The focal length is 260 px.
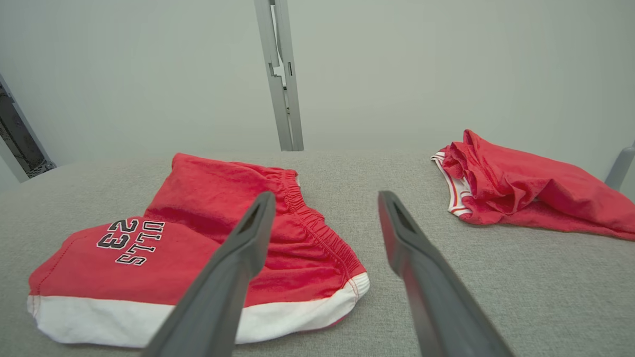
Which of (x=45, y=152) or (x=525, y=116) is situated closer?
(x=525, y=116)

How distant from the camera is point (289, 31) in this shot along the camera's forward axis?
0.672 meters

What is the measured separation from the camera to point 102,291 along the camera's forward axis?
221 mm

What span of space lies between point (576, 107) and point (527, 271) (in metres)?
0.705

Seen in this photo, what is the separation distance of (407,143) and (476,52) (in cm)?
28.0

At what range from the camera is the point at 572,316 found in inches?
7.76

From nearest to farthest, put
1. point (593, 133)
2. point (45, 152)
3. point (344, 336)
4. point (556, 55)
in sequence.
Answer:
point (344, 336) → point (556, 55) → point (593, 133) → point (45, 152)

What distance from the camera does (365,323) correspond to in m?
0.210

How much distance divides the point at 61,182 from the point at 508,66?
102.7 cm

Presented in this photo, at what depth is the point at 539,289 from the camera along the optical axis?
0.219 metres

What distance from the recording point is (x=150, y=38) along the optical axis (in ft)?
2.391

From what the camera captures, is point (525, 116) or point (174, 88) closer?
point (525, 116)

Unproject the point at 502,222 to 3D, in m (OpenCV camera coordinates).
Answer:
(0.203, 0.048, 0.283)

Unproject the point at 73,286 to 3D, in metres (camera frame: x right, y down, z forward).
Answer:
(-0.217, 0.097, 0.224)

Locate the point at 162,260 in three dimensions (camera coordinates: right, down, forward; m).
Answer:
(-0.147, 0.078, 0.247)

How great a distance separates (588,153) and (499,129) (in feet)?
0.889

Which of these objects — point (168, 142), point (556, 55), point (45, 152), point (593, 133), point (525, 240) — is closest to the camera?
point (525, 240)

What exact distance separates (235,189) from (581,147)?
0.943m

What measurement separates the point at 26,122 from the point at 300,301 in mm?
1354

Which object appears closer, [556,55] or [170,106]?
[556,55]

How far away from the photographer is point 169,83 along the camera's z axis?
0.790m

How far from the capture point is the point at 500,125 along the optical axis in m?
0.716

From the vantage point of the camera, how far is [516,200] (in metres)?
0.272
